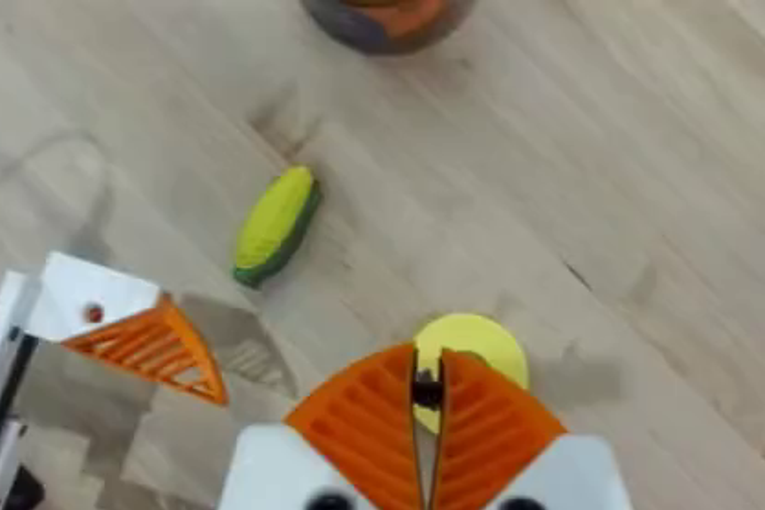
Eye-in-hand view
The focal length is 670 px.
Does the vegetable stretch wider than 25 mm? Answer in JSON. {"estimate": true}
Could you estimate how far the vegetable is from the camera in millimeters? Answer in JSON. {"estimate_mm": 453}
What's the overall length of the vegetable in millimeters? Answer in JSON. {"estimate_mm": 92}
